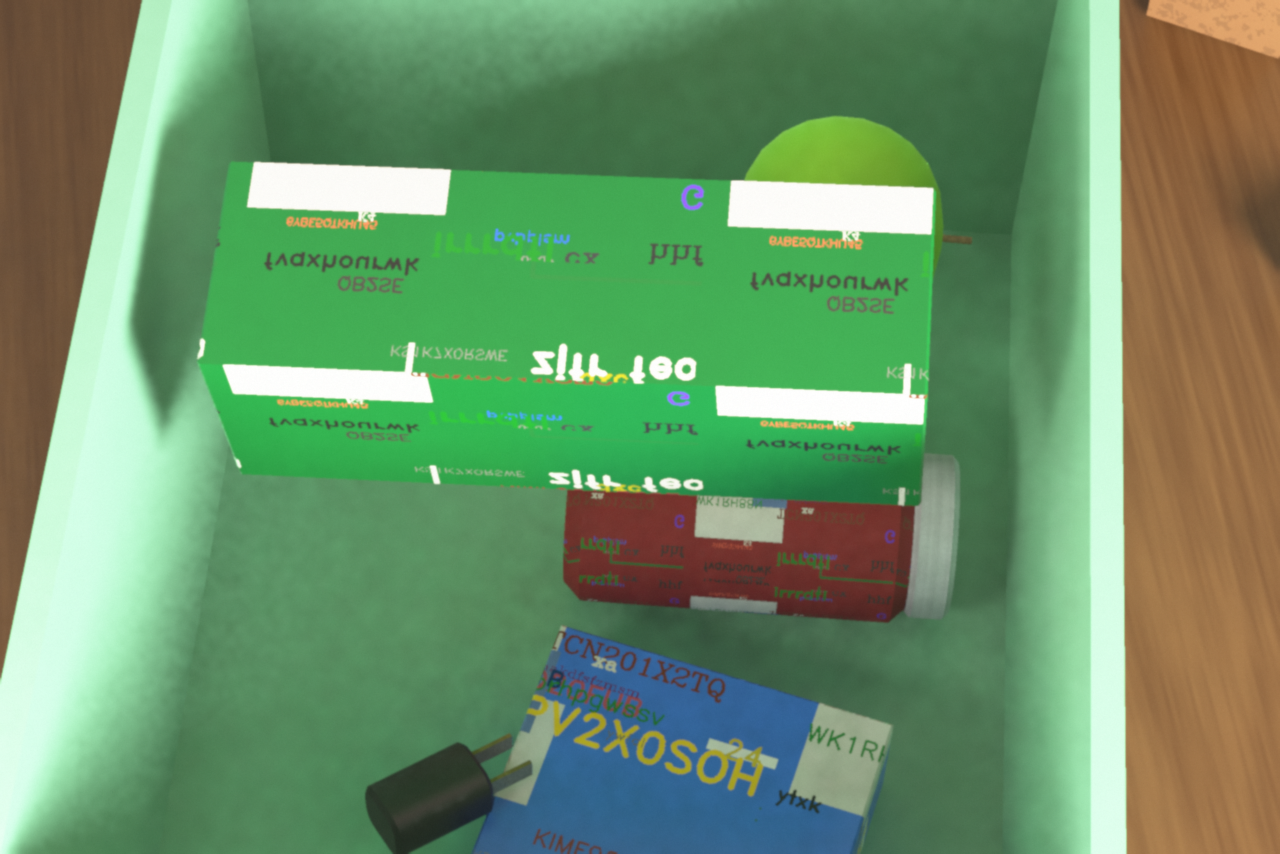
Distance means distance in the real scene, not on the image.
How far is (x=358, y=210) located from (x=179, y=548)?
17.2cm

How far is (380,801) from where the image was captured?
979 millimetres

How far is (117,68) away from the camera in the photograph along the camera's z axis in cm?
121.8

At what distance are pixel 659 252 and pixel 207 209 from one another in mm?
205

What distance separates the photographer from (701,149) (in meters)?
1.147

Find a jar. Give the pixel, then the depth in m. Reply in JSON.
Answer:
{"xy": [768, 552], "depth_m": 1.043}

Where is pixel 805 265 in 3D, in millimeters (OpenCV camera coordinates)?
(48, -47, 902)

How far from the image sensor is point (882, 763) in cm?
101.6

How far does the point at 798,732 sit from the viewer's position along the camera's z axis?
3.327ft

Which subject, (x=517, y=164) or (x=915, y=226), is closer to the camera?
(x=915, y=226)

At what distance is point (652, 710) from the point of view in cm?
101.8

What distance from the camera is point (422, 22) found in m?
1.097

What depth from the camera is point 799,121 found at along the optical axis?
1.128 m

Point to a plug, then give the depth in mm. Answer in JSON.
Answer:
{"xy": [438, 794], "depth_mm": 980}

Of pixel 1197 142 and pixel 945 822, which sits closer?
pixel 945 822

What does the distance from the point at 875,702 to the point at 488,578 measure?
5.64 inches

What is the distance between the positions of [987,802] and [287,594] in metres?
0.254

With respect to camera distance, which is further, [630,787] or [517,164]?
[517,164]

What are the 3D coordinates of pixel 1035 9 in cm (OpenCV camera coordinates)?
(13.6, -14.4, 106.6)
